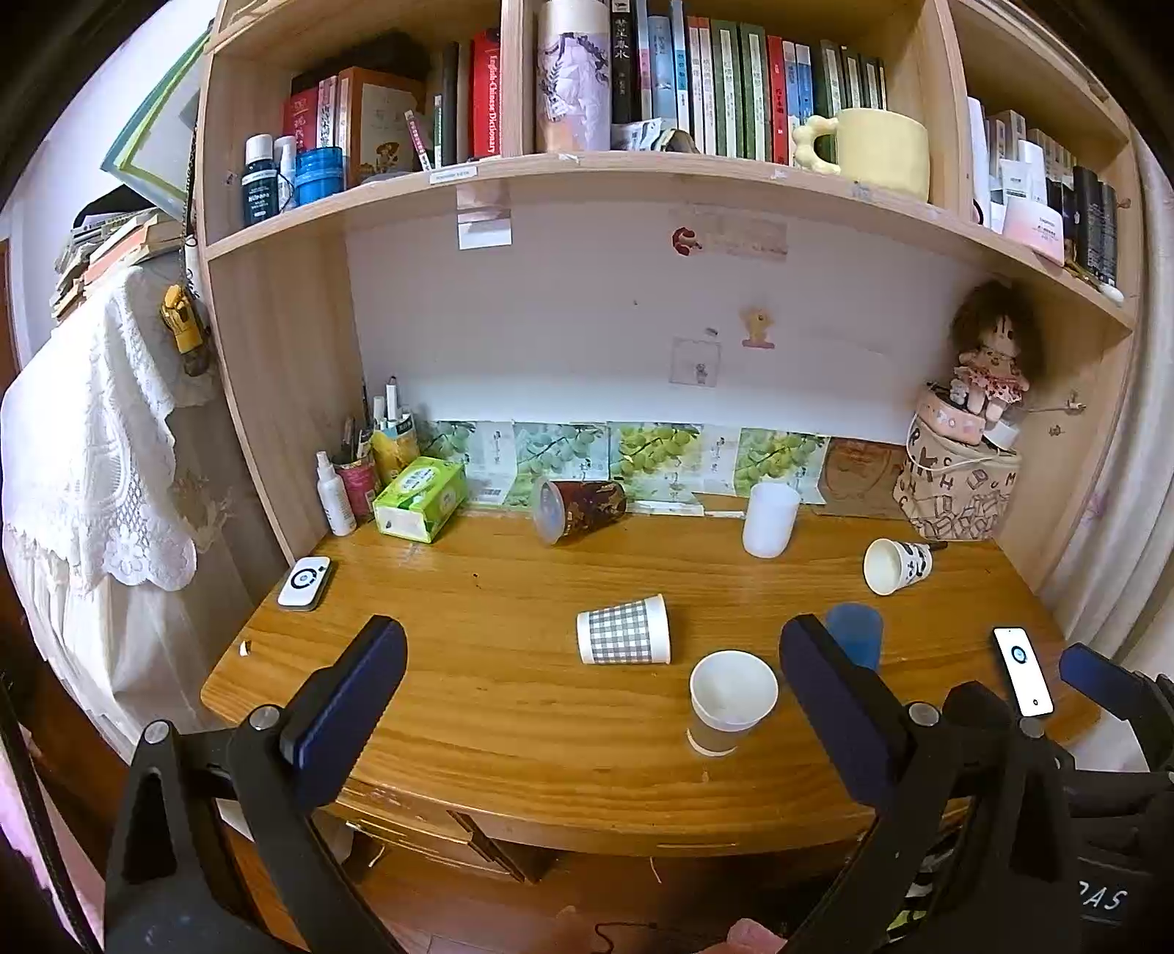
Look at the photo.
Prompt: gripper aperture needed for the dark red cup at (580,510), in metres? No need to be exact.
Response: 0.08 metres

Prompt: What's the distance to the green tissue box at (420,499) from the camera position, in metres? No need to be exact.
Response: 0.59 metres

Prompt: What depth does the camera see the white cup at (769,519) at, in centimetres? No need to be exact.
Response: 54 centimetres

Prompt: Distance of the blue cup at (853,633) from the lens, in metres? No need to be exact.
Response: 0.38 metres

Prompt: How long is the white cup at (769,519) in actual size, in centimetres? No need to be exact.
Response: 10 centimetres

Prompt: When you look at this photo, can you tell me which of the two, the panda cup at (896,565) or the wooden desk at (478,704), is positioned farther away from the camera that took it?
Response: The panda cup

